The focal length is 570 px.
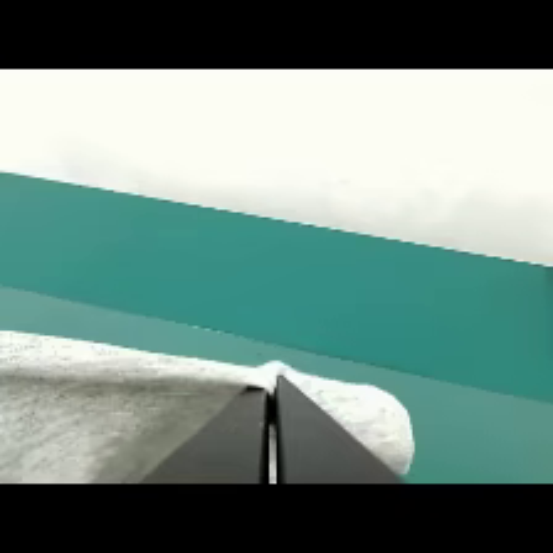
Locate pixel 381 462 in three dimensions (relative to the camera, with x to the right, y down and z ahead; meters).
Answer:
(0.028, 0.031, 0.113)

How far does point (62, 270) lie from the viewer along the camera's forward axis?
1.074 metres

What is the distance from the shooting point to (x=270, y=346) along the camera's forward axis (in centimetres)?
92.4

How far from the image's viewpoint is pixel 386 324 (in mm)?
951

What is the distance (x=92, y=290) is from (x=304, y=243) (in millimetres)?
414

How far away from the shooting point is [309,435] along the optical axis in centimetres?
12.6

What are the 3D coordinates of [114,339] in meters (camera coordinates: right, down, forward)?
(-0.210, 0.054, 0.951)

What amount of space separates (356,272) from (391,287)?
0.070m

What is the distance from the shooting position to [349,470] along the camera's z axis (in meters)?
0.110

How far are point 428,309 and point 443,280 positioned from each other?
0.088 metres

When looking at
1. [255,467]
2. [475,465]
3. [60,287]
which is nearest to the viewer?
[255,467]

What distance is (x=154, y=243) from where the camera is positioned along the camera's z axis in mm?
1072

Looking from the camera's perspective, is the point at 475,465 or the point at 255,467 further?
the point at 475,465

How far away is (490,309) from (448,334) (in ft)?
0.335

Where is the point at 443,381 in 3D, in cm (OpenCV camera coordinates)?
(31.0, 11.3, 86.5)

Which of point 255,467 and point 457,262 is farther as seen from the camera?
point 457,262

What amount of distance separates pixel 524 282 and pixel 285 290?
0.430m

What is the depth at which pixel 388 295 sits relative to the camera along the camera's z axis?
100.3 cm

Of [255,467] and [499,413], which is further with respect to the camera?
[499,413]

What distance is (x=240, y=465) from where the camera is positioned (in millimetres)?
111

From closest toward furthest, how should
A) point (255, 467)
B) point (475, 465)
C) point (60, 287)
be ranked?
1. point (255, 467)
2. point (475, 465)
3. point (60, 287)

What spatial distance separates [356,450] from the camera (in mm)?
118
